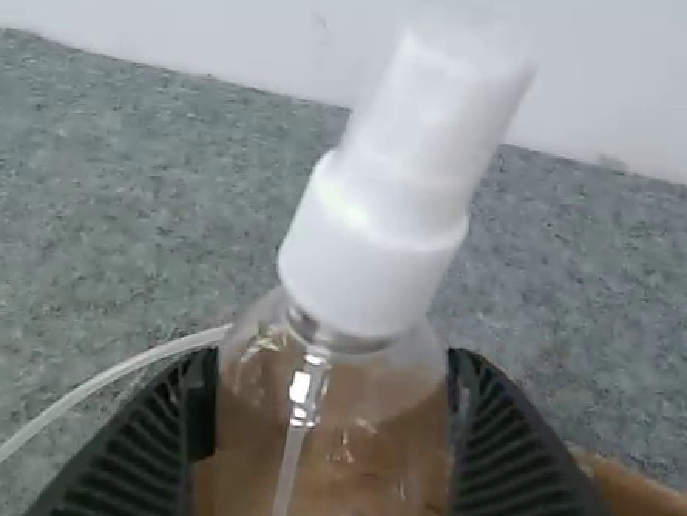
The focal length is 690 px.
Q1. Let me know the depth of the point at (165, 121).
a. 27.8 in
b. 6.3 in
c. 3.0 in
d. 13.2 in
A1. d

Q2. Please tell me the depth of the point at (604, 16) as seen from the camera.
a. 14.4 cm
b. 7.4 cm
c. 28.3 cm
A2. c

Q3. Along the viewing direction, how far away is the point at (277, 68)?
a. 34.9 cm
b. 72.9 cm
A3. a

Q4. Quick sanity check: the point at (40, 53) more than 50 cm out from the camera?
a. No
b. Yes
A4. a

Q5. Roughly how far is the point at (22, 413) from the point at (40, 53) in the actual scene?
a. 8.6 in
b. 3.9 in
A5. a

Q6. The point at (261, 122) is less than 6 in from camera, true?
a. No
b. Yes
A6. a

